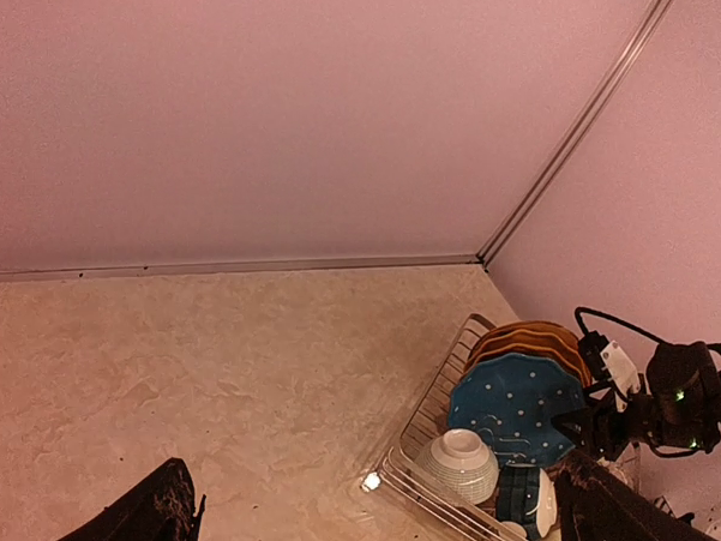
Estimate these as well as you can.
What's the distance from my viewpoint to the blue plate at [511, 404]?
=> From where the picture was taken, the blue plate at [511, 404] is about 20.1 inches away.
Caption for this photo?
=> Robot gripper reaching into a dish rack
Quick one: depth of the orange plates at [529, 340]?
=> The camera is separated from the orange plates at [529, 340] by 21.4 inches.
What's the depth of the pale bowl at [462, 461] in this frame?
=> In camera coordinates, the pale bowl at [462, 461] has a depth of 17.4 inches.
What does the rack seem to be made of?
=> Metal wire
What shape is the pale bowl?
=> Round
